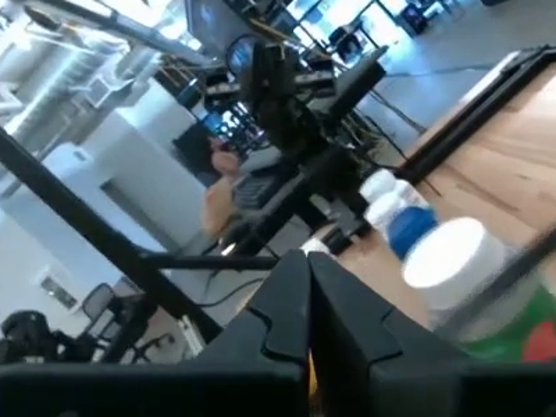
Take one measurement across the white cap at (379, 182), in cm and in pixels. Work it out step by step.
Physical size ≈ 3.9 cm
Endpoints: (363, 195), (392, 173)
Apparent size = √((392 − 363)² + (195 − 173)²) = 36 px
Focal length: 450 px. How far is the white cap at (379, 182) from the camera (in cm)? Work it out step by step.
Depth = focal length × physical size ÷ apparent size = 450 × 3.9 ÷ 36 = 48.8 cm
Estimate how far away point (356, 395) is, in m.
0.068
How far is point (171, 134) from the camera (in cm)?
501.7
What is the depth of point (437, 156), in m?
0.739
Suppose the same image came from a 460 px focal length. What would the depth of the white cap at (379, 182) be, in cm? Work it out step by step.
Depth = focal length × physical size ÷ apparent size = 460 × 3.9 ÷ 36 = 49.8 cm
